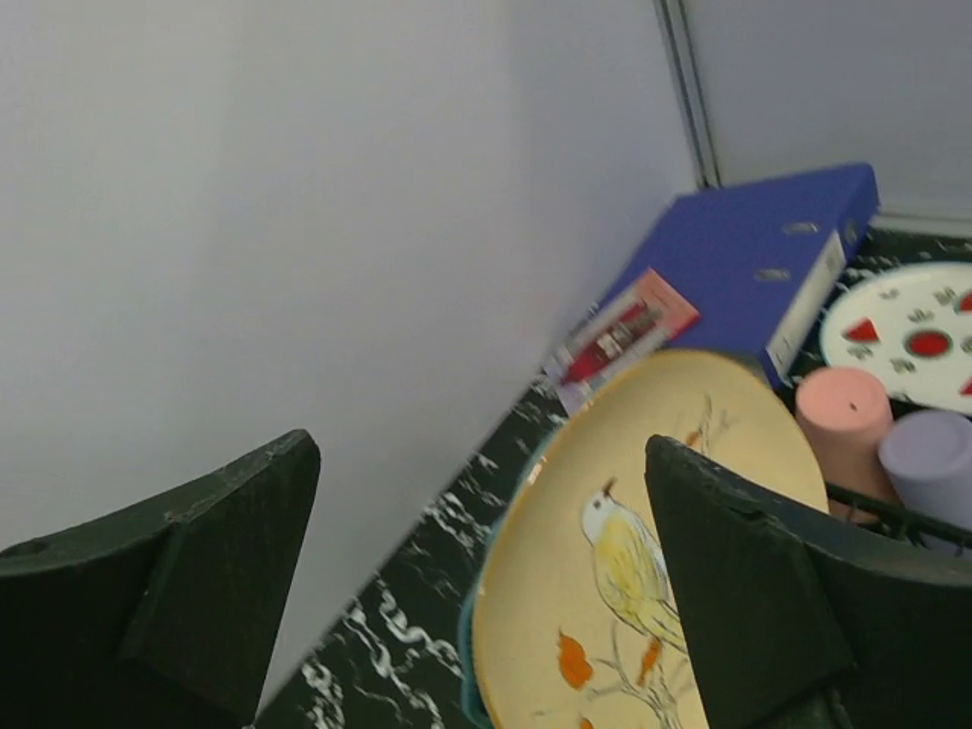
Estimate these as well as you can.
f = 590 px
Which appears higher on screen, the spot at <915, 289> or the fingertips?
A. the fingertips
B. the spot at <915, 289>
B.
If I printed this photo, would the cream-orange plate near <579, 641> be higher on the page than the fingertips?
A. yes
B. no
B.
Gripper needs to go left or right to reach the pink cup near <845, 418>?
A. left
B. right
B.
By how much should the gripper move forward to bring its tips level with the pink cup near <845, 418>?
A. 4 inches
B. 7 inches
B.
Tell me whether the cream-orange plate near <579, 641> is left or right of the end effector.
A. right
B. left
A.
